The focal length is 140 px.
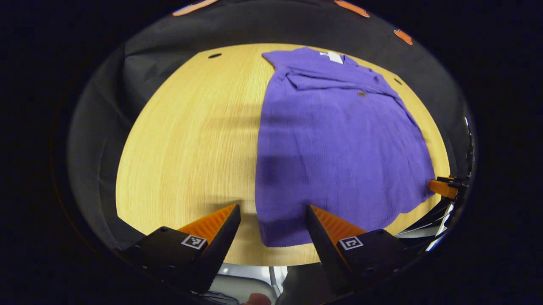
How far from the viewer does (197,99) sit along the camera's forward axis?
245mm

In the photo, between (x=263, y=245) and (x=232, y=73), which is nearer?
(x=263, y=245)

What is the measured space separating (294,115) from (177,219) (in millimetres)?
270

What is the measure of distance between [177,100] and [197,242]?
0.340 metres

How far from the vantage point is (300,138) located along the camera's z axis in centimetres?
19.3

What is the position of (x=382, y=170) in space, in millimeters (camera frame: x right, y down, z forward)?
(187, 28, 169)

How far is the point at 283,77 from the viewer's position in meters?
0.265

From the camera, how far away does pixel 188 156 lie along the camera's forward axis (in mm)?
191

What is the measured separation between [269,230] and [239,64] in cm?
45.6

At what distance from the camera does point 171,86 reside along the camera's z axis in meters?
0.281

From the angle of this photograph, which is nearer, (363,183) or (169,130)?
(363,183)

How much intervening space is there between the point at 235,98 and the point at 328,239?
0.283 meters

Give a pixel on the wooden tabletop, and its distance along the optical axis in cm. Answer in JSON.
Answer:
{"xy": [191, 140], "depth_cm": 20.3}

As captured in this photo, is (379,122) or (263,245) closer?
(263,245)

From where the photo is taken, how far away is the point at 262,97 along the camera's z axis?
24.0 centimetres

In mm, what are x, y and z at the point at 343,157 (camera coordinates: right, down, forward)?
(107, 3, 180)

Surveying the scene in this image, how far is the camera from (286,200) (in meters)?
0.159

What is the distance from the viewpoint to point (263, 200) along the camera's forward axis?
0.524 feet

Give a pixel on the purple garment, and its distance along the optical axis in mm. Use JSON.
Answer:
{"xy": [339, 144], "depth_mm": 189}
